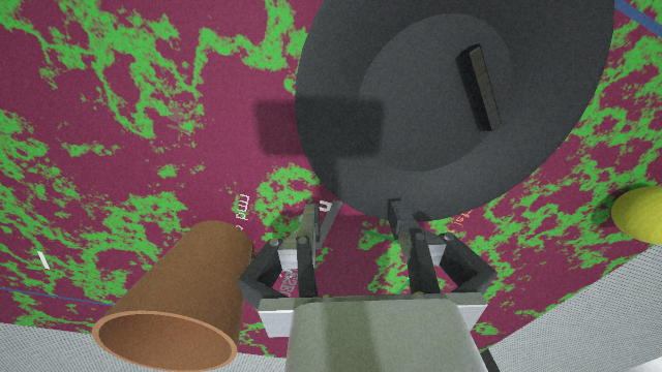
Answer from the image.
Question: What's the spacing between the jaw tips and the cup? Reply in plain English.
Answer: About 4.2 in straight-line.

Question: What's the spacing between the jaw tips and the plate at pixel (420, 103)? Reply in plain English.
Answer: About 3.0 in straight-line.

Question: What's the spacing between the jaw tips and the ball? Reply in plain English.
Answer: About 7.4 in straight-line.

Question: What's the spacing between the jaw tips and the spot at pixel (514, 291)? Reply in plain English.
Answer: About 8.6 in straight-line.

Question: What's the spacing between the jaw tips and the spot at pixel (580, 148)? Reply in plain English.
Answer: About 6.1 in straight-line.

